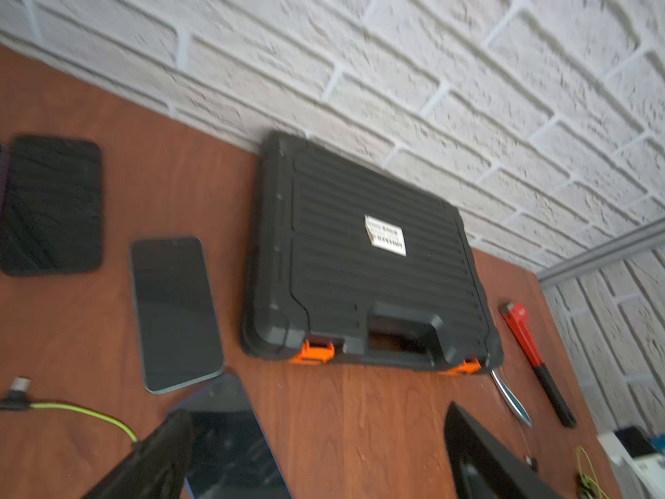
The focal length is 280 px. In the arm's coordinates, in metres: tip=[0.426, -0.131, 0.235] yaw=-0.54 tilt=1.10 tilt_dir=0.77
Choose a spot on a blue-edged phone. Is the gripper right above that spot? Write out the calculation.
Blue-edged phone: pixel (233, 463)
Going straight down, the gripper lands at: (213, 436)
Gap right in the picture ≈ 0.021 m
Gap up in the picture ≈ -0.020 m
Picture right, in the arm's axes = (cos(yaw), sin(yaw)) = (cos(-0.54), sin(-0.54)) = (0.858, -0.514)
Picture up, in the arm's axes = (-sin(yaw), cos(yaw)) = (0.514, 0.858)
Move = gap right × picture right + gap up × picture up = 0.021 × (0.858, -0.514) + (-0.020) × (0.514, 0.858) = (0.008, -0.028) m
Target = tip + move = (0.426, -0.131) + (0.008, -0.028) = (0.434, -0.159) m
Length of the move = √(0.008² + (-0.028)²) = 0.029 m
Lined up (within 0.02 m)? 0.029 ≥ 0.02, so no
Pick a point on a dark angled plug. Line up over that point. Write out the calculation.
Dark angled plug: pixel (14, 402)
Going straight down, the gripper lands at: (213, 436)
Gap right in the picture ≈ -0.149 m
Gap up in the picture ≈ 0.019 m
Picture right, in the arm's axes = (cos(yaw), sin(yaw)) = (cos(-0.54), sin(-0.54)) = (0.858, -0.514)
Picture up, in the arm's axes = (-sin(yaw), cos(yaw)) = (0.514, 0.858)
Move = gap right × picture right + gap up × picture up = -0.149 × (0.858, -0.514) + 0.019 × (0.514, 0.858) = (-0.118, 0.093) m
Target = tip + move = (0.426, -0.131) + (-0.118, 0.093) = (0.308, -0.038) m
Length of the move = √((-0.118)² + 0.093²) = 0.150 m
Lined up before moving (within 0.02 m)? 0.150 ≥ 0.02, so no
